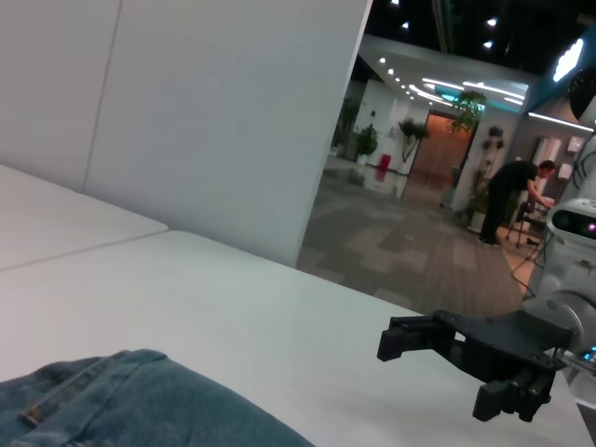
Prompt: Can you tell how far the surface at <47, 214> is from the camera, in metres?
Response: 0.766 metres

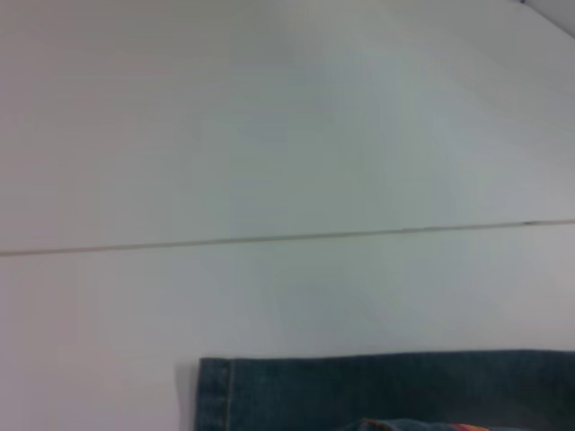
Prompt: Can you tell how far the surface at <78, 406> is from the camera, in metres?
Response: 0.269 metres

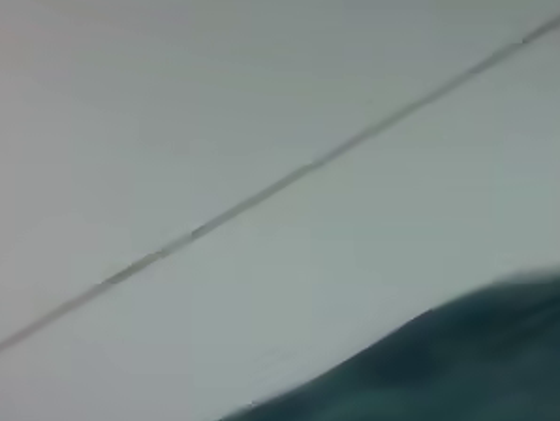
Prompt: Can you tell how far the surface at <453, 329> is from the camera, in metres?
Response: 0.460 metres

